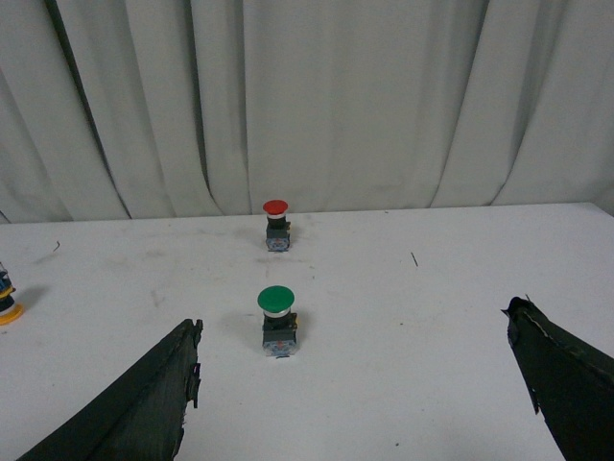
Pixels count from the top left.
Query: Camera distance of the point at (11,110)? Reply in plain English.
Result: Looking through the camera, the point at (11,110) is about 58.8 centimetres away.
Query: Does the camera see the point at (288,419) from a shorter distance than the point at (186,279)?
Result: Yes.
Query: how far the point at (331,55) from the point at (285,257)
Reply in plain English.
Result: The real-world distance between the point at (331,55) and the point at (285,257) is approximately 30.7 centimetres.
Query: Distance from the point at (79,250) to the point at (186,279)? Reply in plain English.
Result: The Euclidean distance from the point at (186,279) to the point at (79,250) measures 22.0 centimetres.
Query: Depth to the point at (285,257), please. Reply in plain English.
Result: From the lens, the point at (285,257) is about 59.5 centimetres away.
Query: What's the distance to the point at (331,55) from the camera position? Reply in plain English.
Result: Relative to the camera, the point at (331,55) sits at a depth of 55.2 centimetres.
Query: Find the depth of the point at (344,316). Reply in plain English.
Result: By my estimate, the point at (344,316) is 47.9 centimetres from the camera.
